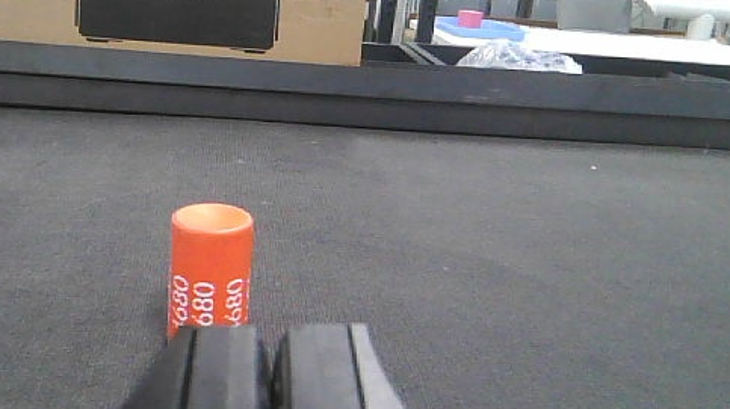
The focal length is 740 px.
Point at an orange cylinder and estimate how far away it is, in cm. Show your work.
Location: (212, 233)
Edges: (171, 269), (250, 272)
Apparent span = √((250 - 171)² + (272 - 269)²) = 79 px
True span ≈ 4.3 cm
Depth = focal length × true span / apparent span = 740 × 4.3 / 79 = 40.3 cm
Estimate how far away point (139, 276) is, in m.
0.50
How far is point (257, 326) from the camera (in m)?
0.45
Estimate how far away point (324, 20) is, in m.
0.90
